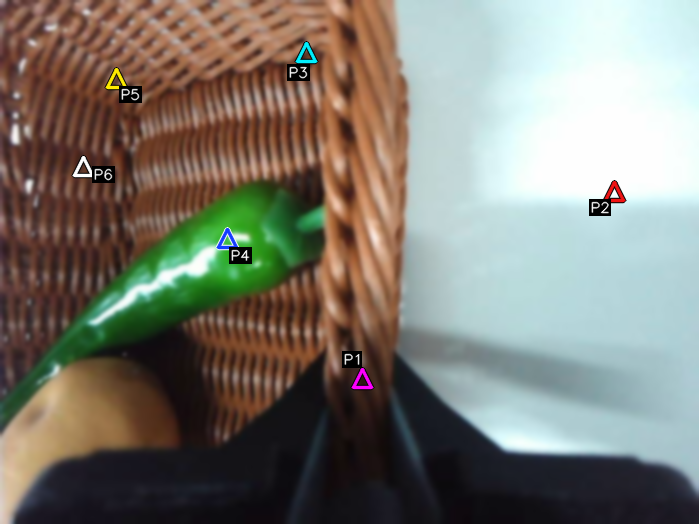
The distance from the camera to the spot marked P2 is 6 inches.
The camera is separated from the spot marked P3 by 7 inches.
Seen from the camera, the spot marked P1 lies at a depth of 4 inches.
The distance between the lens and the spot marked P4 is 6 inches.
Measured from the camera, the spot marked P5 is 8 inches away.
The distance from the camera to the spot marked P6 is 9 inches.
